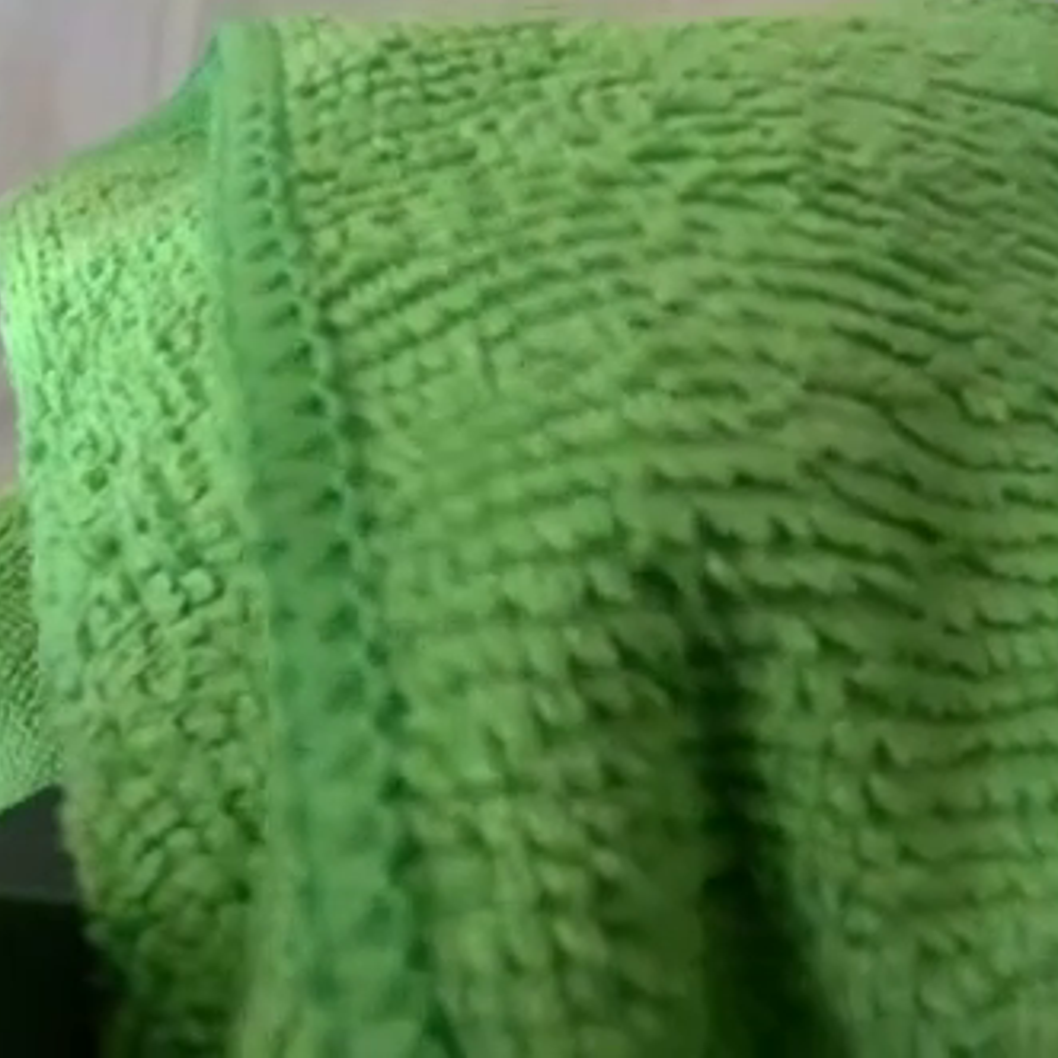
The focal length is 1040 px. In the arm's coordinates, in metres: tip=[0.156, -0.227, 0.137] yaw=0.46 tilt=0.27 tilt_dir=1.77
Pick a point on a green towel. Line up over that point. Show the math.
Green towel: at (717, 484)
Where the gripper would land: (626, 672)
Error right in the image ≈ -0.003 m
Error up in the image ≈ 0.024 m
Image right, in the arm's axes = (cos(yaw), sin(yaw)) = (cos(0.46), sin(0.46)) = (0.896, 0.444)
Image up, in the arm's axes = (-sin(yaw), cos(yaw)) = (-0.444, 0.896)
Move = error right × image right + error up × image up = -0.003 × (0.896, 0.444) + 0.024 × (-0.444, 0.896) = (-0.013, 0.020) m
Goal = tip + move = (0.156, -0.227) + (-0.013, 0.020) = (0.143, -0.207) m
Distance to move = √((-0.013)² + 0.020²) = 0.024 m
Already lined up (within 0.02 m)? 0.024 ≥ 0.02, so no
